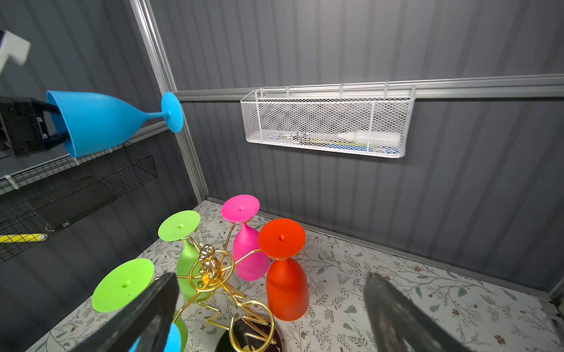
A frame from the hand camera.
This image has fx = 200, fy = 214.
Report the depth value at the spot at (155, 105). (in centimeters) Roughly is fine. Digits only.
78

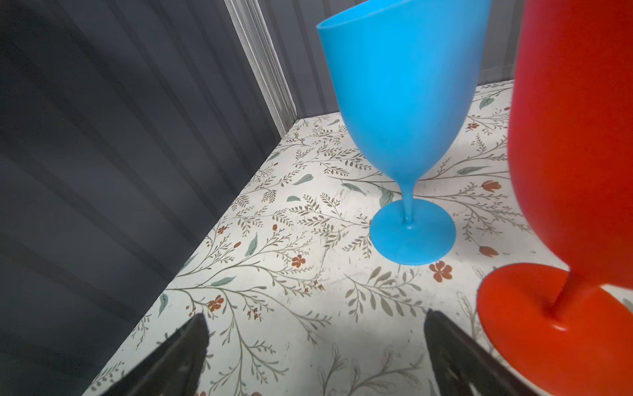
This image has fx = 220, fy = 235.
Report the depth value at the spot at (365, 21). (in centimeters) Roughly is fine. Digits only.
9

